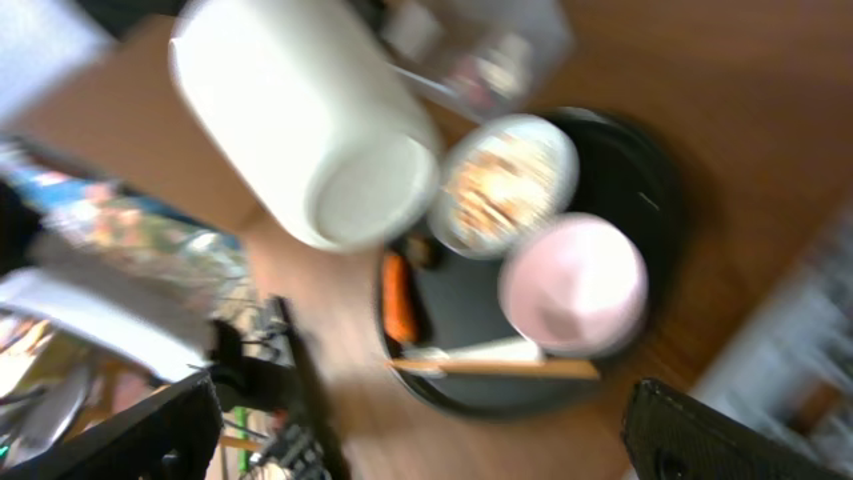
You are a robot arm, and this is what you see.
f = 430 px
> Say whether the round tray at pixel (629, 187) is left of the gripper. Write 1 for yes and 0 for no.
0
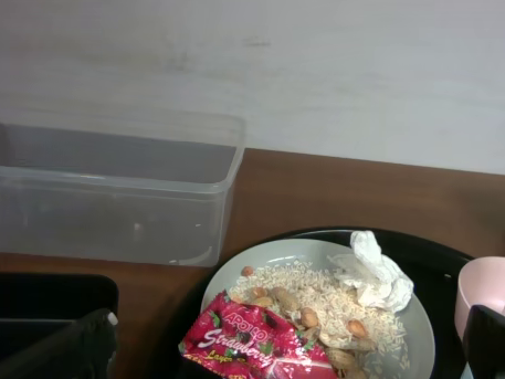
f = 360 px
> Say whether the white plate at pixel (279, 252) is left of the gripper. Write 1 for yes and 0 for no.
1
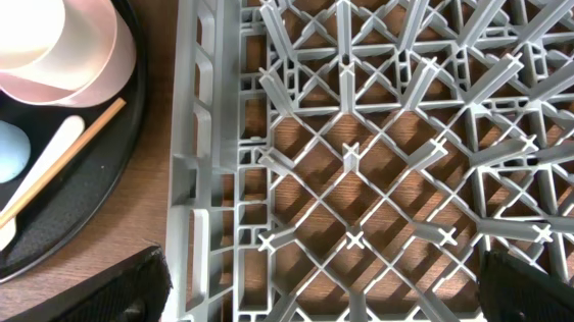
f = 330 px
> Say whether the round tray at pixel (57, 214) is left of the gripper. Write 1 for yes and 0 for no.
1
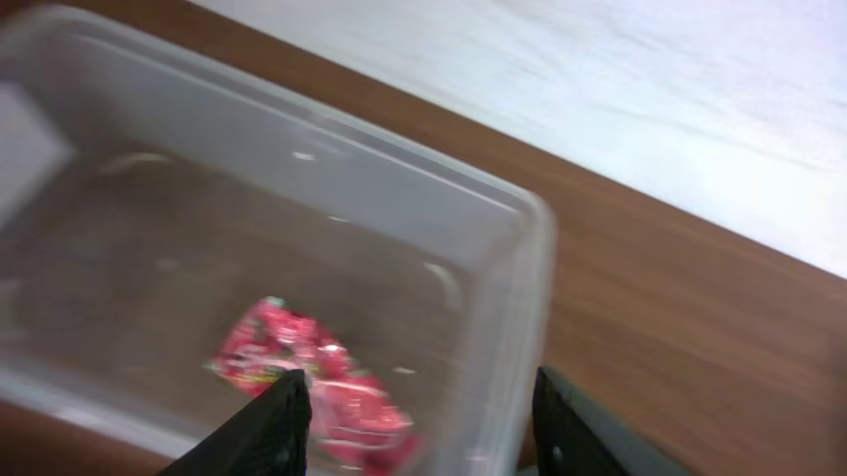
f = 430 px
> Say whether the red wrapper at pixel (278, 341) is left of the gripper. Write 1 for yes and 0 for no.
1
